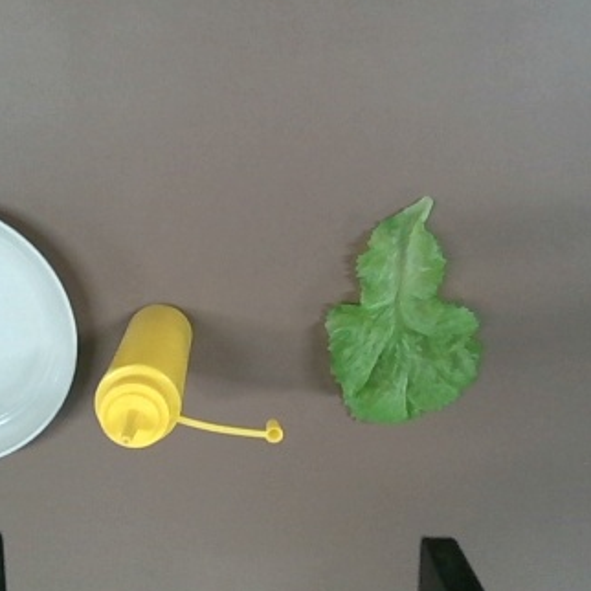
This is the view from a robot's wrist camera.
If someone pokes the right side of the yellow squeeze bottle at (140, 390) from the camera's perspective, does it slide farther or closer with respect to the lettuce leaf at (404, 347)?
Farther

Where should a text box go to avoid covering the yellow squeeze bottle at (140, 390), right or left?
Right

